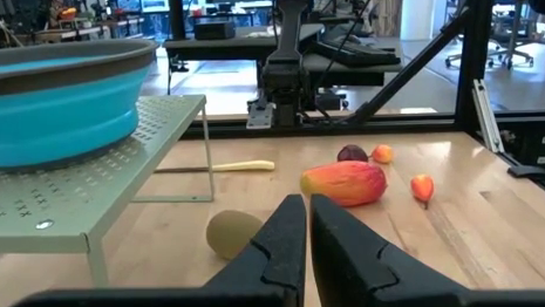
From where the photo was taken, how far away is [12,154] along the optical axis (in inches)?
10.34

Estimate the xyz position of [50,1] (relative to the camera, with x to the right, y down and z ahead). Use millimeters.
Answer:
(-2538, -1740, 4219)

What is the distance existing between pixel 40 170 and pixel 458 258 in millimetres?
407

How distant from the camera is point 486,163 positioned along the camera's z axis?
62.6 centimetres

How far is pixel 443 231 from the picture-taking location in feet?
1.496

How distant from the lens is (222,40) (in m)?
1.259

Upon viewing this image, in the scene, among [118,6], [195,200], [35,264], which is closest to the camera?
[35,264]

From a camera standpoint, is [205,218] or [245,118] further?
[245,118]

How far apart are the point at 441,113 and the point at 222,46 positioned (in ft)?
2.370

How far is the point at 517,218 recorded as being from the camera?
0.474 metres

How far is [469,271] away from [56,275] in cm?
43.2

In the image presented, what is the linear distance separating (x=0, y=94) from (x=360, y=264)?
0.823 feet

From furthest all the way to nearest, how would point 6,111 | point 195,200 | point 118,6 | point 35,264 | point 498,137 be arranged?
point 118,6 → point 498,137 → point 195,200 → point 35,264 → point 6,111

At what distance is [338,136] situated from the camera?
77.2 cm

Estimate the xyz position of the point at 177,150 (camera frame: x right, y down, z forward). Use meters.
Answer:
(-0.184, -0.006, 0.733)

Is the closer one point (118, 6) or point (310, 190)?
point (310, 190)

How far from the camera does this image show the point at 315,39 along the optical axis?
1.317 m

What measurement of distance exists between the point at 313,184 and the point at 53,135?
12.52 inches

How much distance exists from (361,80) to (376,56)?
82 millimetres

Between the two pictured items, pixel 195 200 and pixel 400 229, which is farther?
pixel 195 200

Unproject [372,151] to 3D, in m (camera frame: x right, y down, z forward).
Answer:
(0.182, -0.004, 0.696)

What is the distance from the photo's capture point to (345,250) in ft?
0.236

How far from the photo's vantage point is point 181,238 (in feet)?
1.528
